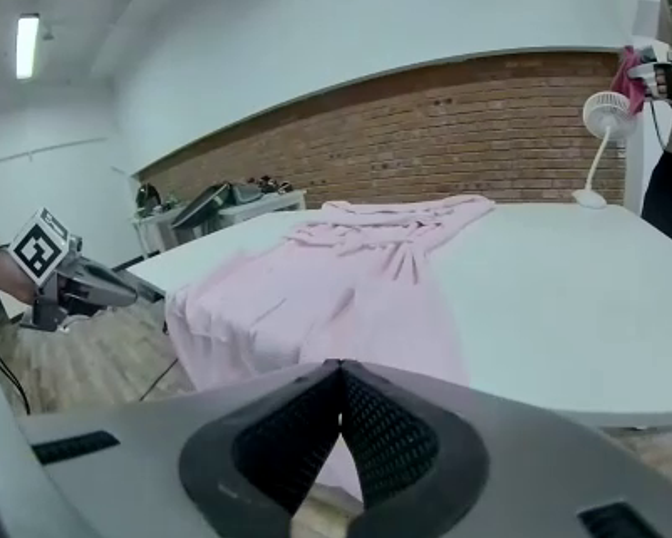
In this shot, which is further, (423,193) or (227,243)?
(423,193)

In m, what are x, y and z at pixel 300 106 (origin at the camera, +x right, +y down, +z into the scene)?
(-0.273, -1.217, 1.664)

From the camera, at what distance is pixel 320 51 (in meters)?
1.296

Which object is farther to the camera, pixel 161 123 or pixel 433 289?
pixel 161 123

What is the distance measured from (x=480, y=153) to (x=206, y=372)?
64.01 inches

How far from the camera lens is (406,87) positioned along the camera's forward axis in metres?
1.291

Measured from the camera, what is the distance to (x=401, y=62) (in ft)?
3.749

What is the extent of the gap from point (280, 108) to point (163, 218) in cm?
174.8

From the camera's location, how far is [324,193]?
190.0 cm

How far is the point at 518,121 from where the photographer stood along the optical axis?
3.573ft

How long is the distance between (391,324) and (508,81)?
1611 millimetres

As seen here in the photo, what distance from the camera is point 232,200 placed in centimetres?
155.3

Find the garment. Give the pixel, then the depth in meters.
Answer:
(317, 285), 0.332 meters

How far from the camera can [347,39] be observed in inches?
46.96

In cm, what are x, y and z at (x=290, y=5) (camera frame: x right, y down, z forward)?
(-33.1, -180.6, 120.3)

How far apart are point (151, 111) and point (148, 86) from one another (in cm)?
33.0

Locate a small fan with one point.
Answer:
[604,134]

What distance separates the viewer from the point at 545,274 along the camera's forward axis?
261 mm

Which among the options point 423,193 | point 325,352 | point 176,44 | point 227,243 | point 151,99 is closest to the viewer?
point 325,352
